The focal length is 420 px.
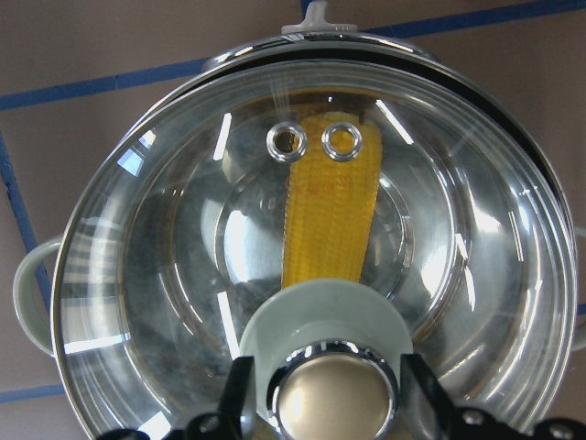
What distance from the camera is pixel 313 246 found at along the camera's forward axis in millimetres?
234

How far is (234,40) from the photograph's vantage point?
0.951ft

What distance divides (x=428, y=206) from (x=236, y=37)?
0.565 feet

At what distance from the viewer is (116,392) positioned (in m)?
0.211

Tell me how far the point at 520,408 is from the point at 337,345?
0.128m

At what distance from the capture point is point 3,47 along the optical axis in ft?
0.948

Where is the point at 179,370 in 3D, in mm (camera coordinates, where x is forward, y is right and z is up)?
(240, -67, -87)

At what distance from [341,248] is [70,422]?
0.312 meters

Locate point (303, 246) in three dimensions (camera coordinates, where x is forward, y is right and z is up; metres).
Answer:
(0.237, 0.003, -0.016)

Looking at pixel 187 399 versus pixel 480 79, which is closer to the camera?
pixel 187 399

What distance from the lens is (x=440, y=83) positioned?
0.572 feet

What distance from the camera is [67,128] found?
12.00 inches

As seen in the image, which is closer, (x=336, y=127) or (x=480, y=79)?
(x=336, y=127)

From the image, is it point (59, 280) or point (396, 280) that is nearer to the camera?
point (59, 280)

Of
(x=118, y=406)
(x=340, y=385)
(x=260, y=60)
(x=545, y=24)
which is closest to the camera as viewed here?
(x=340, y=385)

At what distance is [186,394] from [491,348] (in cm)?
16.9

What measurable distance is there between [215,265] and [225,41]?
15.3 cm

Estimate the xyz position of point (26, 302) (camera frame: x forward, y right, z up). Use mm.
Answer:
(211, -137, -43)

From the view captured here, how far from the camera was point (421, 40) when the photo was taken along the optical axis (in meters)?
0.292

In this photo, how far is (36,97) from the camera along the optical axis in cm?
29.8

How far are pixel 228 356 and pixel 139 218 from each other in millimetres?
110

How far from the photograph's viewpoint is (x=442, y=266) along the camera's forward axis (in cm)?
25.2

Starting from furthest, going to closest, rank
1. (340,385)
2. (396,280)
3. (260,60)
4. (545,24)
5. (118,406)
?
(545,24) → (396,280) → (118,406) → (260,60) → (340,385)
